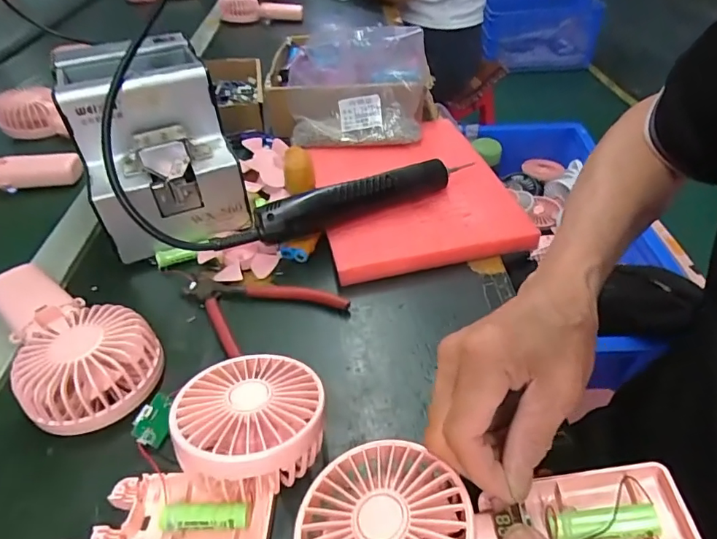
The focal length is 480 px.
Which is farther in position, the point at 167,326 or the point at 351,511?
the point at 167,326

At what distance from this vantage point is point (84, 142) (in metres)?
0.42

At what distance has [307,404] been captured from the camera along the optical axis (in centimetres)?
29.1

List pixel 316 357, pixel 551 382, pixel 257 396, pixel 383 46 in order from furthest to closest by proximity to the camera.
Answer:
1. pixel 383 46
2. pixel 316 357
3. pixel 257 396
4. pixel 551 382

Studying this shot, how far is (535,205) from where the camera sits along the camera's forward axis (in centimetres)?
90.4

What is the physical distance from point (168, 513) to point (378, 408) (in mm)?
139

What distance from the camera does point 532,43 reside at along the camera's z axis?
81.75 inches

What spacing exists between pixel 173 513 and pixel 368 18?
105.1 cm

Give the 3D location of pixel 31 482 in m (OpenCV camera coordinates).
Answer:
(-0.205, 0.133, 0.316)

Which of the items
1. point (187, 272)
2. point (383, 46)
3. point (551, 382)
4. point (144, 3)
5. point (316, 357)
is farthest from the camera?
point (144, 3)

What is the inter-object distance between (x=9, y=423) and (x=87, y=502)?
0.09 meters

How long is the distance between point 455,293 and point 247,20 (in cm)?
85.2

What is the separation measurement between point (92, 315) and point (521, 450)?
12.12 inches

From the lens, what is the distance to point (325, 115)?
60.9 cm

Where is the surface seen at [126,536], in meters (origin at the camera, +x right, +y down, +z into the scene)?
(-0.129, 0.149, 0.280)

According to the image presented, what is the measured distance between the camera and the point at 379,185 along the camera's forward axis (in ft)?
1.49

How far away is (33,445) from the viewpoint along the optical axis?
0.33 m

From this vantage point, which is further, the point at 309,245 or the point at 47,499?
the point at 309,245

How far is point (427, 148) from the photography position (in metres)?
0.56

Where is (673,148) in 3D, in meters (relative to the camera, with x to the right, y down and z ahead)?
(0.227, -0.087, 0.331)

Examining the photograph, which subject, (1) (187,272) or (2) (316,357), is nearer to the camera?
(2) (316,357)

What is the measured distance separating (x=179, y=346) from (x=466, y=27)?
1000 millimetres

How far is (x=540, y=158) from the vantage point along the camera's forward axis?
966 mm
